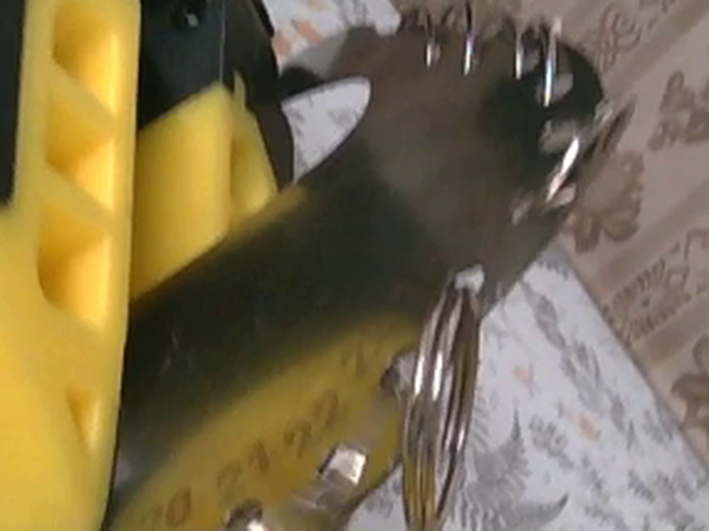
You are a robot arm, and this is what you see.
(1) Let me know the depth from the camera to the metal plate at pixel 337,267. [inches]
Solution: 4 inches.
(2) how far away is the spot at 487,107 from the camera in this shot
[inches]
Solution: 4 inches.
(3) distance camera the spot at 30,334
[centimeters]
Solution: 8 centimeters.
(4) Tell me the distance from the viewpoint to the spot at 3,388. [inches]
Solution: 3 inches.
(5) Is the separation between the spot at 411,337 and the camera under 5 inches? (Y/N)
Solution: Y.
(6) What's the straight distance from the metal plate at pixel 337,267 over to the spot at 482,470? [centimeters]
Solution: 31 centimeters.
